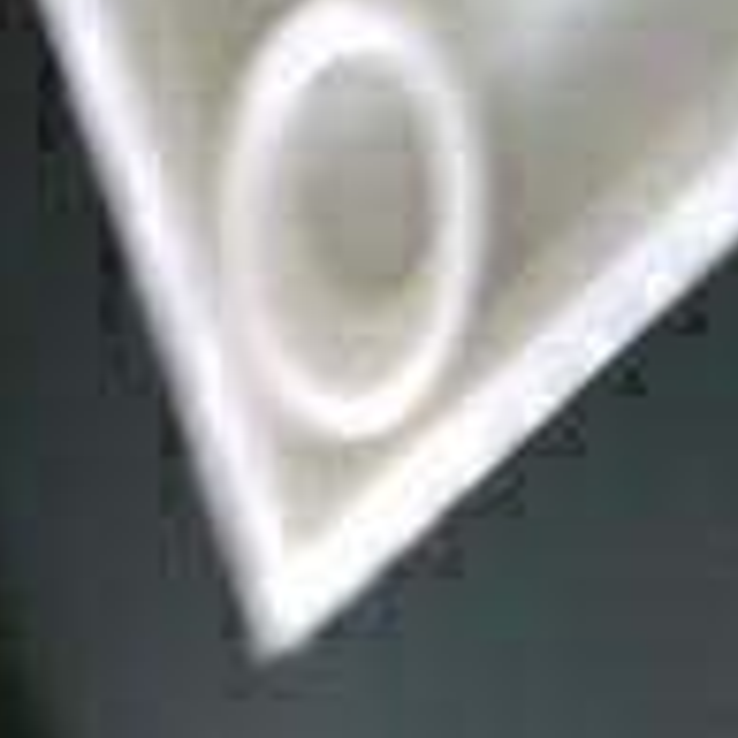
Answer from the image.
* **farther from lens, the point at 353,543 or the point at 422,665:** point at 422,665
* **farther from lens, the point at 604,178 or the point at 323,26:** point at 604,178
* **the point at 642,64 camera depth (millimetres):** 176
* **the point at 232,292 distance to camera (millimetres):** 165
